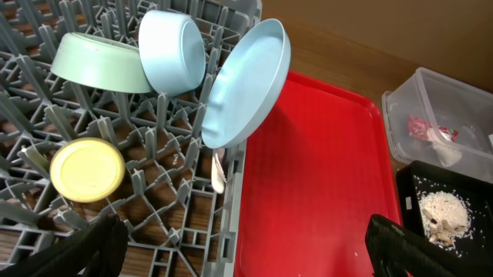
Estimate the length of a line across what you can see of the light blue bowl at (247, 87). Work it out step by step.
Physical size ~ 17.3 cm
Opposite edges: (216, 147), (280, 21)
Size in pixels = sqrt((280 - 216)**2 + (147 - 21)**2) = 141 px
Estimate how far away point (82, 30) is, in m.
0.40
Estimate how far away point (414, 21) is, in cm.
61.5
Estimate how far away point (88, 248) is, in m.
0.07
